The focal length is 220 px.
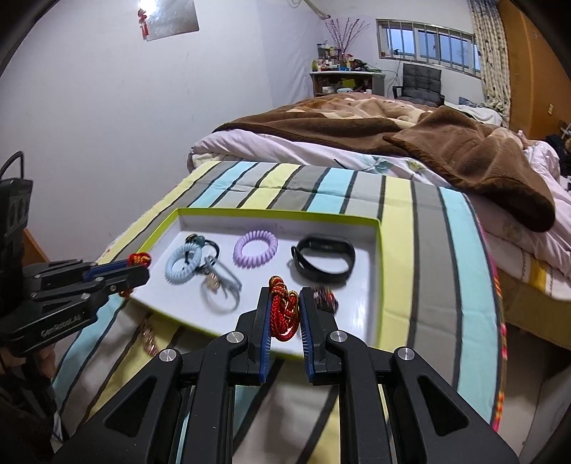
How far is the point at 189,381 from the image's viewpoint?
0.189 ft

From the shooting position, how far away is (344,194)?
1.025ft

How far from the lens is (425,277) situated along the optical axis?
19.2 cm

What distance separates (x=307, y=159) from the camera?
0.543 metres

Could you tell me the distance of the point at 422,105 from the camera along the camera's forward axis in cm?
114.3

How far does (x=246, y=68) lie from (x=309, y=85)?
3.027 feet

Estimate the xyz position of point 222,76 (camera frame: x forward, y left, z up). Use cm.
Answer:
(119.5, 43.6, 116.1)

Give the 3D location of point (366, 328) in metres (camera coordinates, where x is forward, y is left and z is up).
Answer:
(0.167, -0.071, -0.076)

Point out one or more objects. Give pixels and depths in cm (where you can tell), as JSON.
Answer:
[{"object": "pale blue coil band", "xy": [186, 264]}, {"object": "black wristband", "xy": [323, 259], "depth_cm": 23.1}, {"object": "purple coil band", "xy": [255, 248]}, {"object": "red cord bracelet", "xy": [284, 314]}]

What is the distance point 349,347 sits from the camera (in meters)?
0.066

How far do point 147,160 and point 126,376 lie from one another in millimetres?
1272

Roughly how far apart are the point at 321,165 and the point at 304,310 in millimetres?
489

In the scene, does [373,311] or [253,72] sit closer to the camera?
[373,311]

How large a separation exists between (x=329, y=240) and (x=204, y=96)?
146.5 centimetres

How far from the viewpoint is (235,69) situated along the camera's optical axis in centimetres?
124.6

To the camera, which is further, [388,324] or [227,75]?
[227,75]

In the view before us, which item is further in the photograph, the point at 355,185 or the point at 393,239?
the point at 355,185

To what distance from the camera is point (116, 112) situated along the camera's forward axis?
773mm
